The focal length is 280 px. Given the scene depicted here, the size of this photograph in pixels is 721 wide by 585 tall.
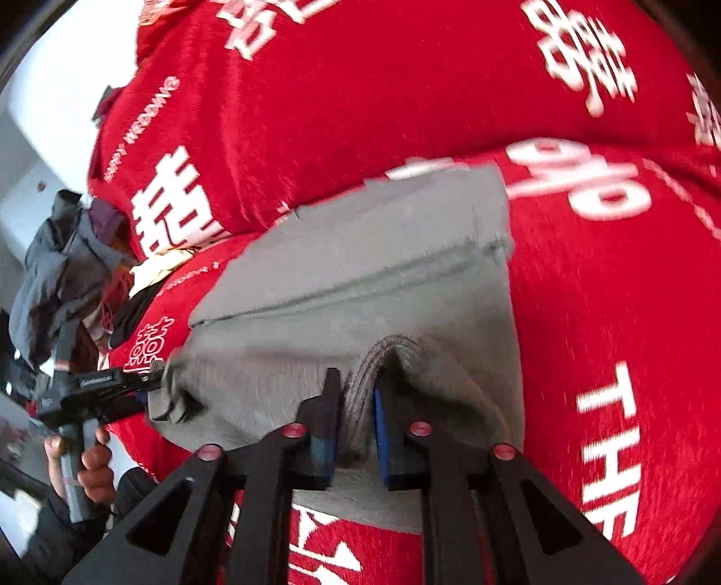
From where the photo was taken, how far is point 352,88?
29.7 cm

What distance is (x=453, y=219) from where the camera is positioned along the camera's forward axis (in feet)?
0.741

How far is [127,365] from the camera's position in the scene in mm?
414

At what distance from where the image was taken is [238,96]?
0.341 metres

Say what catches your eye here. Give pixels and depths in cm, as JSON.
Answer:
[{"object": "grey knit garment", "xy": [361, 288], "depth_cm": 23.9}, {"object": "back cushion", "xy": [406, 90], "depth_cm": 28.5}]

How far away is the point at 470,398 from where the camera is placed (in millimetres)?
130

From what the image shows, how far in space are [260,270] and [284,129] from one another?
0.231 metres

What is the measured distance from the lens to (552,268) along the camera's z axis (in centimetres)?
17.1

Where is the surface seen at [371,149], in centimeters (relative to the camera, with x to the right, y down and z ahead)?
(2.0, -23.6, 36.7)

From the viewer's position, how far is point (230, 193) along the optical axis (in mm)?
482

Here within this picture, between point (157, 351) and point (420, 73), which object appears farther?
point (157, 351)

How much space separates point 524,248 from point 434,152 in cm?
24.0

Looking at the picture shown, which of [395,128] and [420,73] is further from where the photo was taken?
[395,128]

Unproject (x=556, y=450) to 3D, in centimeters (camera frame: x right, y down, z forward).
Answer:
(10.7, 7.7, 10.7)

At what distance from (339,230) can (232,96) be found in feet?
1.140

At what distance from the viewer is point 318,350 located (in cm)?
22.6

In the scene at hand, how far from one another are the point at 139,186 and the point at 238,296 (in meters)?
0.536

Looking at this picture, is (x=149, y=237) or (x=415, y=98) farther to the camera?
(x=149, y=237)
